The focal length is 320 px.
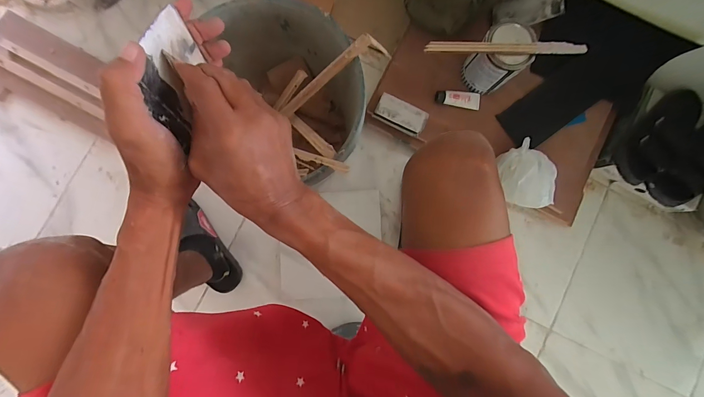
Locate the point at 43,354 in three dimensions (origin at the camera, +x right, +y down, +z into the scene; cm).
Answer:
(-24.2, 12.2, 25.3)

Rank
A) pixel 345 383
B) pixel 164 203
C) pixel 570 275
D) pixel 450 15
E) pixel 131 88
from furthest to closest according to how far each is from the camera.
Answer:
pixel 570 275 → pixel 450 15 → pixel 345 383 → pixel 164 203 → pixel 131 88

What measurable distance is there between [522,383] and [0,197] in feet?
3.453

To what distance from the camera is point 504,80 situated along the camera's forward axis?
0.665 m

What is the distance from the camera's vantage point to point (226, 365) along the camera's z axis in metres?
0.357

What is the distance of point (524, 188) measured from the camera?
0.671m

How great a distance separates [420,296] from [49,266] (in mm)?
308

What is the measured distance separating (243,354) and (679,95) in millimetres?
979

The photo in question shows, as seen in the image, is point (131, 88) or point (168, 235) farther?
point (168, 235)

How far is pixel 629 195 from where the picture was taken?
2.530ft

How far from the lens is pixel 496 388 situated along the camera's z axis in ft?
0.768

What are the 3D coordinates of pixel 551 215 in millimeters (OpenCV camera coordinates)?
(456, 39, 738)

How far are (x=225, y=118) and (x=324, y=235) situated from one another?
0.378 ft

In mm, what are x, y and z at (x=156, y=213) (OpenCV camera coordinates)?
(-155, 12, 257)

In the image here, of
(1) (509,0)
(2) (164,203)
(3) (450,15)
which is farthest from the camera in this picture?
(1) (509,0)

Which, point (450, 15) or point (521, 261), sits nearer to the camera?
point (450, 15)

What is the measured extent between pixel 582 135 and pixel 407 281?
692 millimetres

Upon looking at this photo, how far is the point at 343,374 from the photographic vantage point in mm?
433

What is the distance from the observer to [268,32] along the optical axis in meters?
0.568

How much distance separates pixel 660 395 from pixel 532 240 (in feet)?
1.610

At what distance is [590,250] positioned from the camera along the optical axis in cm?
78.0

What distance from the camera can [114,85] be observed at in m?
0.209

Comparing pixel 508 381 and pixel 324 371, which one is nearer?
pixel 508 381
